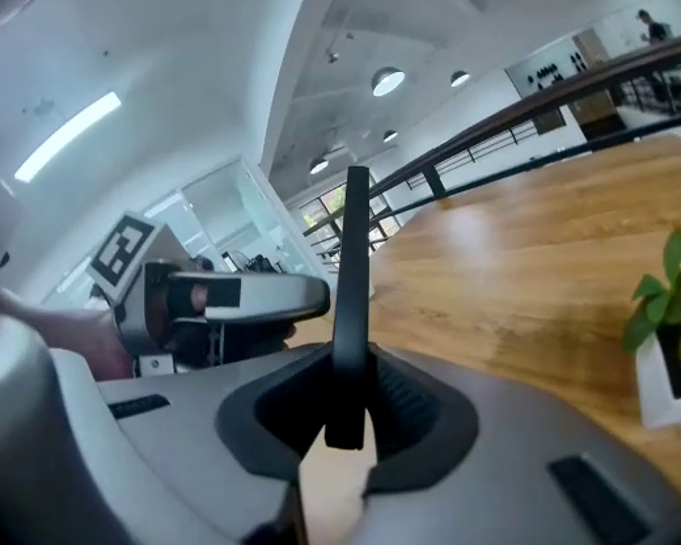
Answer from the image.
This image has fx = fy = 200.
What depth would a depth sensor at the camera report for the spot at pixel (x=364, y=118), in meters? about 4.50m
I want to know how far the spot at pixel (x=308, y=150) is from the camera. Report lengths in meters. about 4.56m
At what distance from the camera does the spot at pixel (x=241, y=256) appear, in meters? about 3.93m
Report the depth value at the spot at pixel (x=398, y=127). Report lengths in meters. about 5.07m
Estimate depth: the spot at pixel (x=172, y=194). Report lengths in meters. about 1.91m
